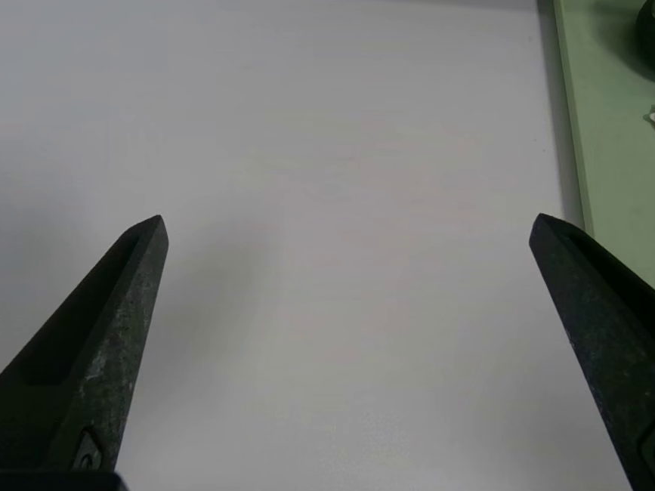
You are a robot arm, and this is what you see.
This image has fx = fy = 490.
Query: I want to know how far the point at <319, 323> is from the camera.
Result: Approximately 10.7 inches
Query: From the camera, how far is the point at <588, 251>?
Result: Approximately 4.2 inches
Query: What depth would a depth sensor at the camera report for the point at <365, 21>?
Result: Approximately 13.3 inches
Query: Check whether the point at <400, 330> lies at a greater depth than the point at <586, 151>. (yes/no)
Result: No
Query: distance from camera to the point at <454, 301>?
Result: Approximately 11.3 inches
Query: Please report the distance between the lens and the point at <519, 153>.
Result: Approximately 12.7 inches
